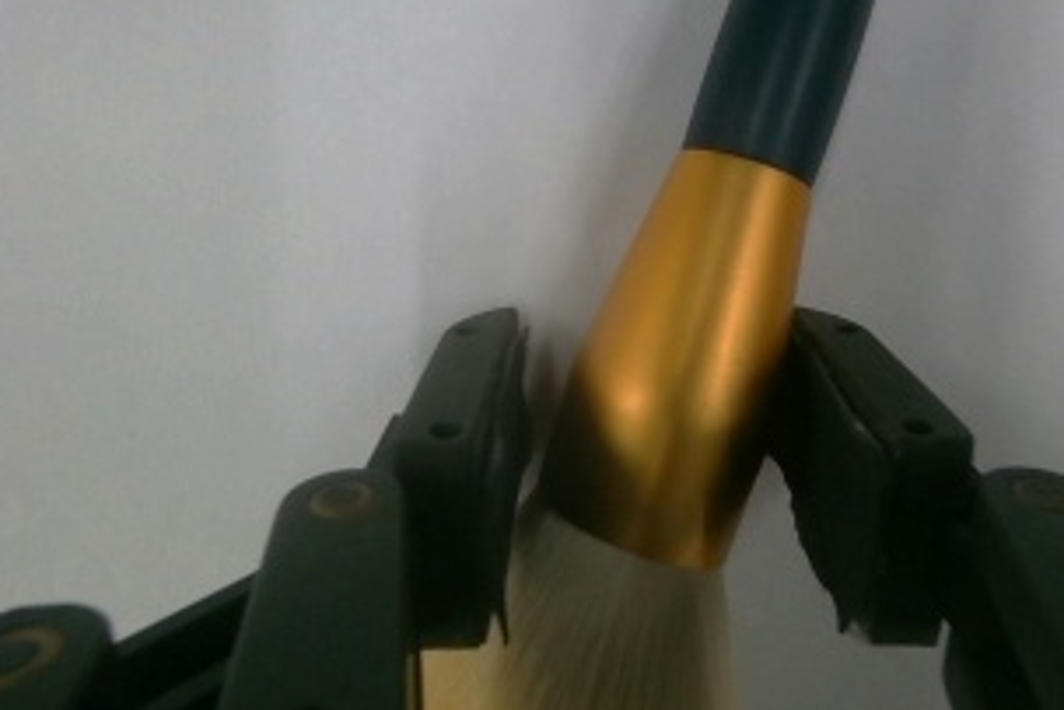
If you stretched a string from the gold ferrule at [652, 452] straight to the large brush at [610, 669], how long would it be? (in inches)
Best guess: 0.8 inches.

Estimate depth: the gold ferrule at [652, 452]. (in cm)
Depth: 7.5 centimetres.

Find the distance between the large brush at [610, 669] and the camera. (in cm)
It's about 6.9 centimetres away.

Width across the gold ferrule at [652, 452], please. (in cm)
roughly 1.9 centimetres

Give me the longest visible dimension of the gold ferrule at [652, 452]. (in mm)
Around 45 millimetres, longest side.

